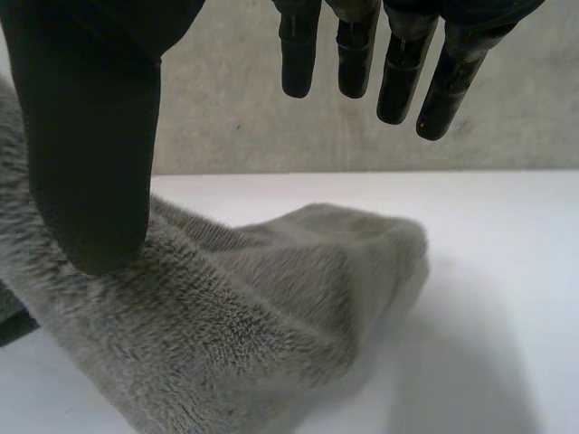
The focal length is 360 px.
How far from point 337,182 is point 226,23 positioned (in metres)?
0.367

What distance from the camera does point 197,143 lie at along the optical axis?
79.4 centimetres

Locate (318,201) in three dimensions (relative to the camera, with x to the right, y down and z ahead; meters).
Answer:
(0.052, -0.020, 0.570)

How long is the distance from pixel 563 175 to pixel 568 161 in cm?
4.2

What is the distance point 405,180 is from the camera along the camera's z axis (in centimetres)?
58.5

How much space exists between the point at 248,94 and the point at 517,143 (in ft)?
1.568

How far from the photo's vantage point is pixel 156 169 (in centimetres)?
86.7

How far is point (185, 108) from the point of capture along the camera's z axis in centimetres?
77.5

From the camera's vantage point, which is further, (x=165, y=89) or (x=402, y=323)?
(x=165, y=89)

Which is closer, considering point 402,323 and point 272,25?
point 402,323

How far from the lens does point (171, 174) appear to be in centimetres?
85.0

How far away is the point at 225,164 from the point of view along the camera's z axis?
2.566 feet

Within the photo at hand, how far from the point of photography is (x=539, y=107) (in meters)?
0.522

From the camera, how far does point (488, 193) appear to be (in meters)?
0.494

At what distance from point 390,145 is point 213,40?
396 mm

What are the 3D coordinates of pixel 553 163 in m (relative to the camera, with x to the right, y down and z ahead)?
(0.407, -0.078, 0.539)
